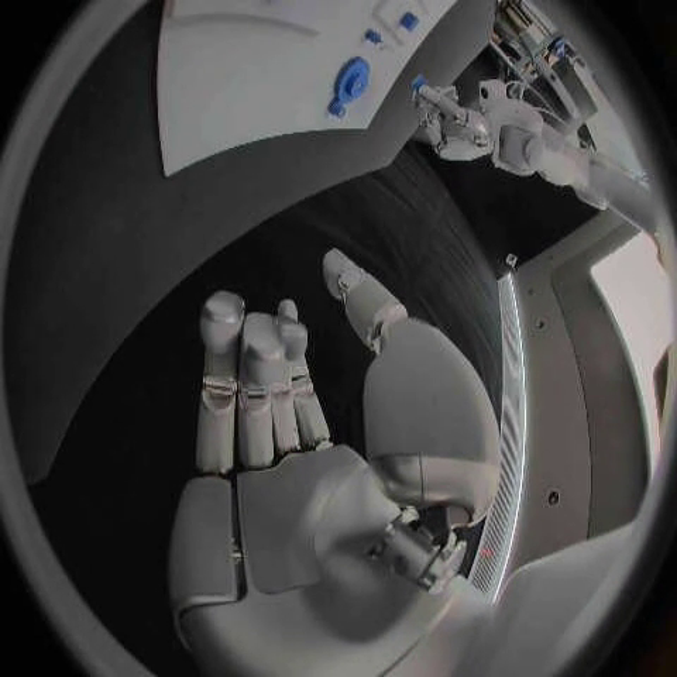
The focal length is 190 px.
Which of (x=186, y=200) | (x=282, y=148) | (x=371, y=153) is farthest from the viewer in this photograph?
(x=371, y=153)

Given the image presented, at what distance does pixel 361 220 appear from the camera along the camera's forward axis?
3.530 feet

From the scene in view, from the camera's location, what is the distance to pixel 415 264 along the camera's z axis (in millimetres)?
1212

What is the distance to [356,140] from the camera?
341mm

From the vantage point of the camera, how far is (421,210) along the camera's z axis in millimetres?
1532

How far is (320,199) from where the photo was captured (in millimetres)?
966

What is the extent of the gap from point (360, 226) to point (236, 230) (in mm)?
925

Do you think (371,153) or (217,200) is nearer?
(217,200)

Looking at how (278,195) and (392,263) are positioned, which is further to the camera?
(392,263)

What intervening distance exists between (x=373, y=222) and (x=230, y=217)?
106.7cm

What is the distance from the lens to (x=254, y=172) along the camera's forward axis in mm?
214

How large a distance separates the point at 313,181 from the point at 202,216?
0.26 m

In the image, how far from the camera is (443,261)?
4.769 feet

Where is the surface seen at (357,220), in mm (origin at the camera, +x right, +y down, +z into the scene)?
(143, -561, 1055)

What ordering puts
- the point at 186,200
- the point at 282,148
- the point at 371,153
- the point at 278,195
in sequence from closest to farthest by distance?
the point at 186,200 < the point at 282,148 < the point at 278,195 < the point at 371,153

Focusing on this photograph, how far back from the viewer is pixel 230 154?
15.8cm

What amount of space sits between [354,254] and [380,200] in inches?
22.67

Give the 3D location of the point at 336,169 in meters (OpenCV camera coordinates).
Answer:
(0.007, -0.329, 0.398)

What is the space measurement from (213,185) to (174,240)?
73 mm

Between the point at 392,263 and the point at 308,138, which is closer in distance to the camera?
the point at 308,138

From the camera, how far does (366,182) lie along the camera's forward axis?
4.024 ft

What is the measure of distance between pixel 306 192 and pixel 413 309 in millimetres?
883

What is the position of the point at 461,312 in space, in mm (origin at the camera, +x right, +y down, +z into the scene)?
(1081, -169, 1385)
